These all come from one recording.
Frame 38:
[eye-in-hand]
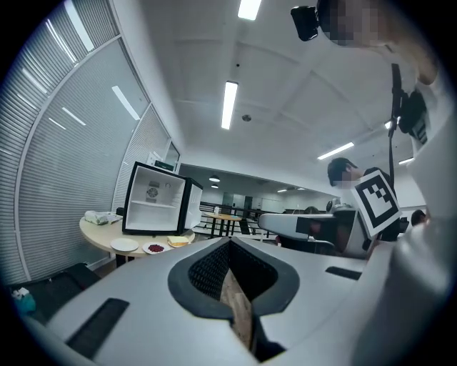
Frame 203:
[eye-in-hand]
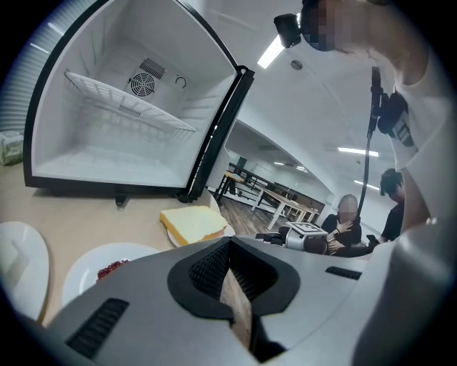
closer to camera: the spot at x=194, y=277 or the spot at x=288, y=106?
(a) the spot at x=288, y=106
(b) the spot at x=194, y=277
b
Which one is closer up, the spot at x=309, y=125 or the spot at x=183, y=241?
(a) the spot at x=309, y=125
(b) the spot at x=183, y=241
b
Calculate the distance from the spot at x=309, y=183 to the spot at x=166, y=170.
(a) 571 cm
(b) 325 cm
a
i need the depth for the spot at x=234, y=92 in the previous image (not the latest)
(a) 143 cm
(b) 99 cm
a
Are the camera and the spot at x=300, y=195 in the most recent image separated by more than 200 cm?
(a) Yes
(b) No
a
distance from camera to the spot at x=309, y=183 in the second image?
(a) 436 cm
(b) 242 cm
a
